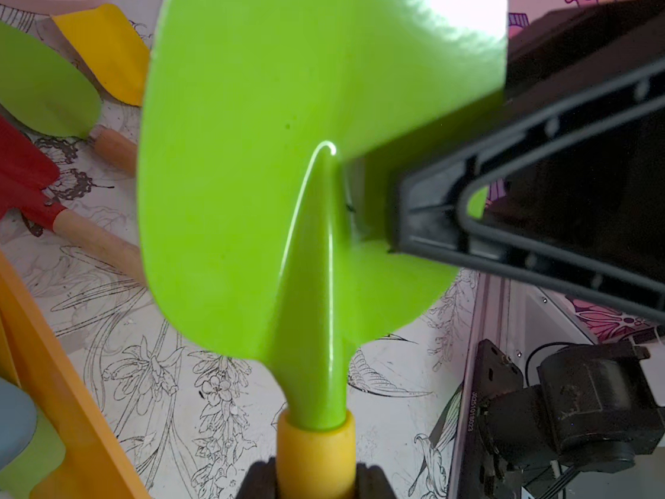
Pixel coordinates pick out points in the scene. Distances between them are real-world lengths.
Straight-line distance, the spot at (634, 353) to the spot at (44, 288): 0.43 m.
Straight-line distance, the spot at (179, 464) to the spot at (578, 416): 0.30 m.
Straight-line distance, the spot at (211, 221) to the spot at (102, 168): 0.29 m.
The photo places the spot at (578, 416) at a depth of 0.32 m.
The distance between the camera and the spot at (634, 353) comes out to 0.32 m.
